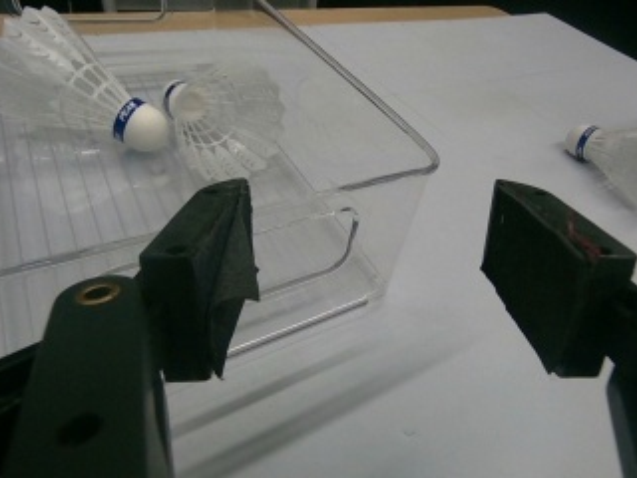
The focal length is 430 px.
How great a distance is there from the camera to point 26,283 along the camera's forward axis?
10.6 centimetres

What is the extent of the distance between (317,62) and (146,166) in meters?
0.114

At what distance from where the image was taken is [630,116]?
41.0 cm

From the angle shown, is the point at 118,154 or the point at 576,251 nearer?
the point at 576,251

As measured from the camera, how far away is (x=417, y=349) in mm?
187

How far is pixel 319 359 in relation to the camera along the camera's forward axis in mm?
178

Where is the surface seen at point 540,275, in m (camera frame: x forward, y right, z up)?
(0.087, 0.046, -0.008)

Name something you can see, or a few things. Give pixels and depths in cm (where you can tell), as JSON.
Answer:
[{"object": "clear plastic tray", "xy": [325, 200]}, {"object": "shuttlecock", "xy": [624, 158], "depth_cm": 28.4}]

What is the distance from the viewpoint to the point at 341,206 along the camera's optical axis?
14.2 centimetres

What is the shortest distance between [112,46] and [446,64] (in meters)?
0.309

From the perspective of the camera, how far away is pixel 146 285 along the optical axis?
3.05 inches

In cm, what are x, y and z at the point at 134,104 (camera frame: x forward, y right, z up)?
(23.8, -9.8, 7.2)

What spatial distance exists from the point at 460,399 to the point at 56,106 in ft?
0.789

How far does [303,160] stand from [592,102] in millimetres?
345

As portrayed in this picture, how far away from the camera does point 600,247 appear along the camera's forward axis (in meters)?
0.075

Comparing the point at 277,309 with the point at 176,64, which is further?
the point at 176,64

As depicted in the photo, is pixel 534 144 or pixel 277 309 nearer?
pixel 277 309

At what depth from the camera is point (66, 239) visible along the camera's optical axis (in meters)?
0.206
